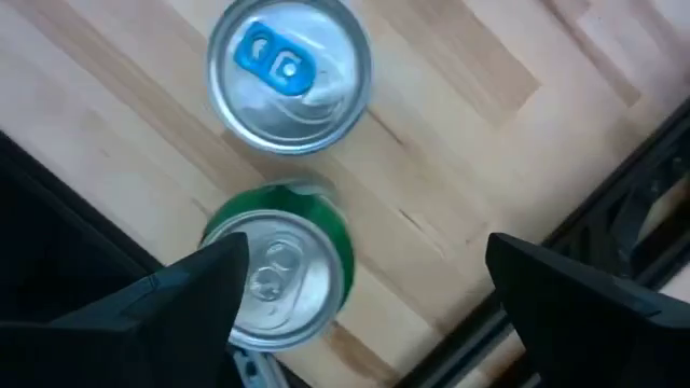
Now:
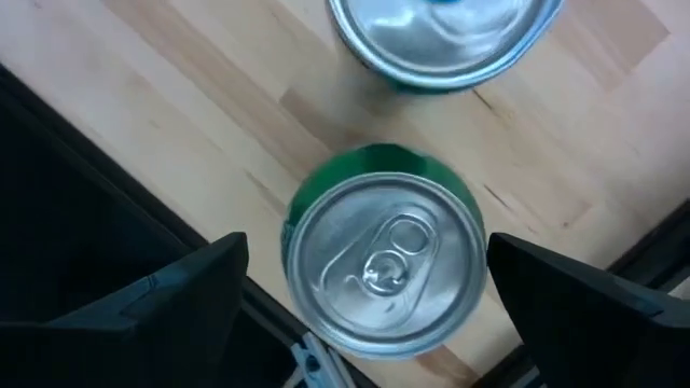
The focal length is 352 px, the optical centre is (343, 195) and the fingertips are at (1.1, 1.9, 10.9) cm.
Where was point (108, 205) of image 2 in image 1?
[66, 230]
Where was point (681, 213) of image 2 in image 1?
[558, 233]
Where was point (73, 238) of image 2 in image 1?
[31, 260]
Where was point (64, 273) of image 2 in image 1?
[20, 292]
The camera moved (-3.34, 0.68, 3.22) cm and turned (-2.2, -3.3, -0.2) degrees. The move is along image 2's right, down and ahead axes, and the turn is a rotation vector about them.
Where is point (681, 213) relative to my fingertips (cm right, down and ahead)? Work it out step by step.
In image 1: (558, 233)
Lens distortion: small
With the camera's turn undone = (558, 233) rotated by (2.2, 3.3, 0.2) degrees = (586, 221)
Shift in x = 586 − 681 = -95 px
Pixels from centre = 586 − 343 = 243 px
Depth = (focal length × move right − pixels from centre × move ahead) ÷ shift = (352 × (-3.34) − 243 × 3.22) ÷ (-95) = (-1175.68 − 782.46) ÷ (-95) = -1958.14 ÷ (-95) = 20.6 cm
Right of the camera ≈ 20.1 cm
Down from the camera ≈ 1.1 cm
Offset = (right, down, depth) − fingertips = (20.1, 1.1, 20.6) − (1.1, 1.9, 10.9) = (19.0, -0.8, 9.7) cm
Would the fingertips close on that exact spot? no
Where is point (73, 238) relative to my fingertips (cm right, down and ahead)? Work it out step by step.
In image 1: (31, 260)
Lens distortion: small
With the camera's turn undone = (31, 260) rotated by (2.2, 3.3, 0.2) degrees = (67, 242)
Shift in x = 67 − 73 = -6 px, too small to triangulate
Depth by eye ≈ 24.1 cm
Right of the camera ≈ -18.7 cm
Down from the camera ≈ 3.0 cm
Offset = (right, down, depth) − fingertips = (-18.7, 3.0, 24.1) − (1.1, 1.9, 10.9) = (-19.8, 1.1, 13.2) cm
Would the fingertips close on that exact spot? no
